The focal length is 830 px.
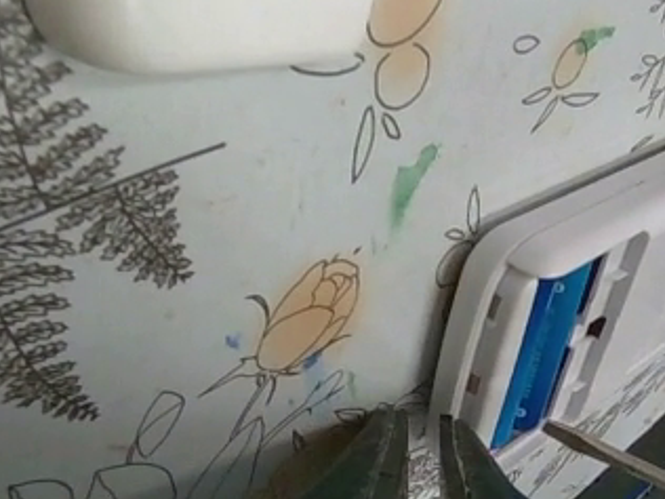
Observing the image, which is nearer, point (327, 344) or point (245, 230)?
point (245, 230)

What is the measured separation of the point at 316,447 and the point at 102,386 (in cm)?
4.9

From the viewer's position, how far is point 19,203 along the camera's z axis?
78mm

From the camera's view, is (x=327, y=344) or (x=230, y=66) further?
(x=327, y=344)

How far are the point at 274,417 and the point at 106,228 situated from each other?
47 mm

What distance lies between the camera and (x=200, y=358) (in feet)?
0.344

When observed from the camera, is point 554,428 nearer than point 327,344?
No

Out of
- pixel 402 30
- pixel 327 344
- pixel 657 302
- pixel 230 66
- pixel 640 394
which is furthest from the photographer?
pixel 640 394

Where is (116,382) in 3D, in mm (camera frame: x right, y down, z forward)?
(-25, 15, 97)

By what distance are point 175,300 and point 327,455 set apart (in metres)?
0.053

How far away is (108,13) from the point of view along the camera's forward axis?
0.071m

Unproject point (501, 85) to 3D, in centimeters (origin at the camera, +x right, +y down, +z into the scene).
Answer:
(2.5, -2.4, 12.0)

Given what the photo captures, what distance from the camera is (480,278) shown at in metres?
0.131

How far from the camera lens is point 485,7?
0.109 m

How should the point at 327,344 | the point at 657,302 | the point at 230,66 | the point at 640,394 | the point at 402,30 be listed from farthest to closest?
the point at 640,394 > the point at 657,302 > the point at 327,344 > the point at 402,30 > the point at 230,66

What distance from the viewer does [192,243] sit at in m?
0.094

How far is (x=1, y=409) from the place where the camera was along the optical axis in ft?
0.287

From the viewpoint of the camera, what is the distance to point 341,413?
0.442ft

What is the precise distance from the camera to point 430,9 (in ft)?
0.335

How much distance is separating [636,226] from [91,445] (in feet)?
0.316

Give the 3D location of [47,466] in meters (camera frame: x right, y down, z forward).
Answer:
(-0.032, 0.025, 0.096)

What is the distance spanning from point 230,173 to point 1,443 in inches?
1.48

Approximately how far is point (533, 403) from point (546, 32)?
0.228ft
